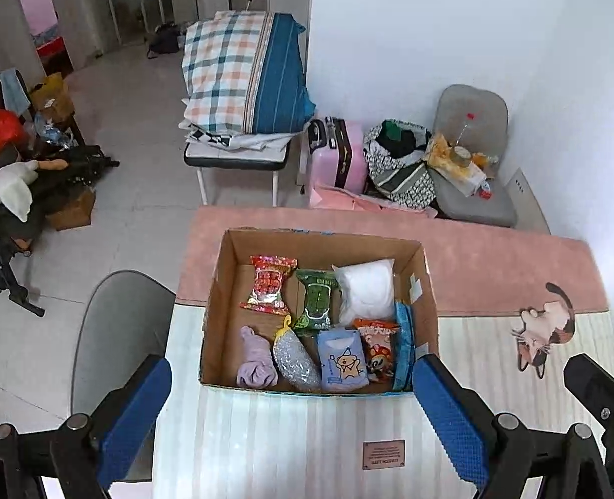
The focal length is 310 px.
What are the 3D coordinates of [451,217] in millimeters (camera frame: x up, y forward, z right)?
(133, 1134, 580)

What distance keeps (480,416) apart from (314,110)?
55.05 inches

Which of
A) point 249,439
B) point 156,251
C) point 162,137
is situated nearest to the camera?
point 249,439

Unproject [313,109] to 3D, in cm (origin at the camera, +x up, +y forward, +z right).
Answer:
(59.2, 120.7, 3.3)

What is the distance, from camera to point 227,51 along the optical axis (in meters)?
1.025

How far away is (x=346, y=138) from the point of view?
1198 millimetres

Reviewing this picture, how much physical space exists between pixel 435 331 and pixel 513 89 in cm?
128.0

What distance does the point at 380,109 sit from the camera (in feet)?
4.125

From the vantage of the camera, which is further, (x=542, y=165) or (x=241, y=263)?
(x=542, y=165)

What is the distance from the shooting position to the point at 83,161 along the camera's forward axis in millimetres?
1433

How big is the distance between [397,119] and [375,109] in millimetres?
119

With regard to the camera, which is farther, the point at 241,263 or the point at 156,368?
the point at 241,263

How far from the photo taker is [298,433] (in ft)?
1.426

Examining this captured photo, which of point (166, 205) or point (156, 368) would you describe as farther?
point (166, 205)

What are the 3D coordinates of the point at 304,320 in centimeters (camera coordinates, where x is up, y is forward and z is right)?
(-11.8, 50.0, -0.3)

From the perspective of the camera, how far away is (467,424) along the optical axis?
0.070 metres

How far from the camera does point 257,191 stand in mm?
1668

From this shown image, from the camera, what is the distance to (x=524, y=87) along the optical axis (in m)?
0.994

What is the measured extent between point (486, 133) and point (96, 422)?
1537mm

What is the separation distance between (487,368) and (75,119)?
333.3 cm

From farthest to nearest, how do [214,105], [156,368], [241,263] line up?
[214,105] → [241,263] → [156,368]

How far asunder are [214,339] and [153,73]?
10.589 ft

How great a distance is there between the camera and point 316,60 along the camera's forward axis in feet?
3.583
